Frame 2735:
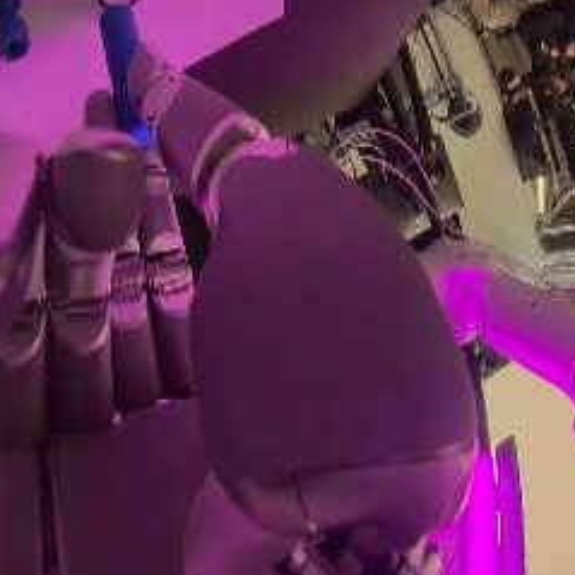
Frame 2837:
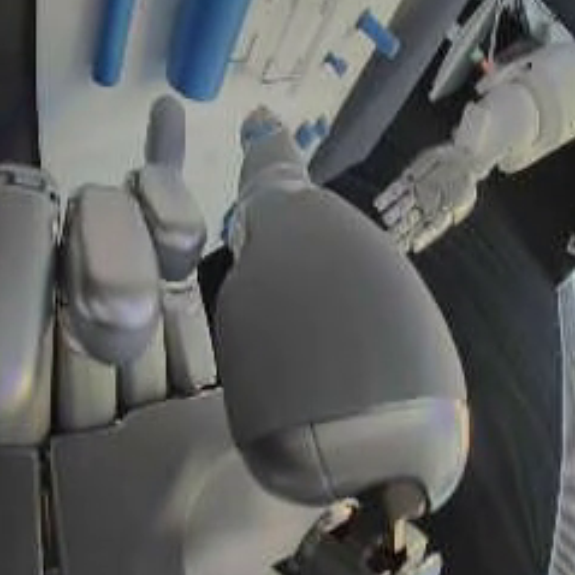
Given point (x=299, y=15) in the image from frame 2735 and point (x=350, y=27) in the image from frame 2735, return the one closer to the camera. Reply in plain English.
Comparing how far point (x=299, y=15) in the image from frame 2735 and point (x=350, y=27) in the image from frame 2735 are from the camera, the nearer is point (x=299, y=15) in the image from frame 2735.
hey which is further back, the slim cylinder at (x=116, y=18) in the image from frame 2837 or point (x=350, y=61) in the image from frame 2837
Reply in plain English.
Checking the slim cylinder at (x=116, y=18) in the image from frame 2837 against point (x=350, y=61) in the image from frame 2837, the farther from the camera turns out to be point (x=350, y=61) in the image from frame 2837.
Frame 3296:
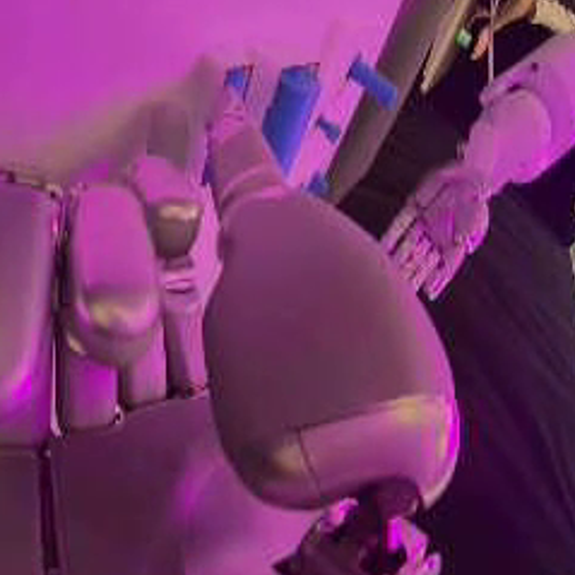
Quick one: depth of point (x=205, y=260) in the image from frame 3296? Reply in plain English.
Point (x=205, y=260) in the image from frame 3296 lies at roughly 9.5 inches from the camera.
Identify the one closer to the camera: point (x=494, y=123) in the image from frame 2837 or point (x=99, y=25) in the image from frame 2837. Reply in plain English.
Of point (x=99, y=25) in the image from frame 2837 and point (x=494, y=123) in the image from frame 2837, the one nearer the lens is point (x=99, y=25) in the image from frame 2837.
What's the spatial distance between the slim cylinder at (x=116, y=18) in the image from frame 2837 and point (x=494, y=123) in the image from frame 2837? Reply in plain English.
The direct distance between the slim cylinder at (x=116, y=18) in the image from frame 2837 and point (x=494, y=123) in the image from frame 2837 works out to 17.2 inches.
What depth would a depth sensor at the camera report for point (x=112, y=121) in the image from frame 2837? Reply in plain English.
Relative to the camera, point (x=112, y=121) in the image from frame 2837 sits at a depth of 5.9 inches.
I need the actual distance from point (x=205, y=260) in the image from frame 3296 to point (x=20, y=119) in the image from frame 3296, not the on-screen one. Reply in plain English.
The distance separating point (x=205, y=260) in the image from frame 3296 and point (x=20, y=119) in the image from frame 3296 is roughly 7.0 inches.
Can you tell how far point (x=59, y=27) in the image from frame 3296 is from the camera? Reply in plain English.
The distance from the camera to point (x=59, y=27) in the image from frame 3296 is 2.4 inches.
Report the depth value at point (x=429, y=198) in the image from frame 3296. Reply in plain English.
The depth of point (x=429, y=198) in the image from frame 3296 is 16.8 inches.
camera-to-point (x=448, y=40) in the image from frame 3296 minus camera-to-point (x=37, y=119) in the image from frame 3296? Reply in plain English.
Subtracting the depth of point (x=37, y=119) in the image from frame 3296 from that of point (x=448, y=40) in the image from frame 3296 gives 49.8 inches.
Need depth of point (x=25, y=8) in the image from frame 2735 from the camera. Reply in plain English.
Relative to the camera, point (x=25, y=8) in the image from frame 2735 sits at a depth of 3.0 inches.
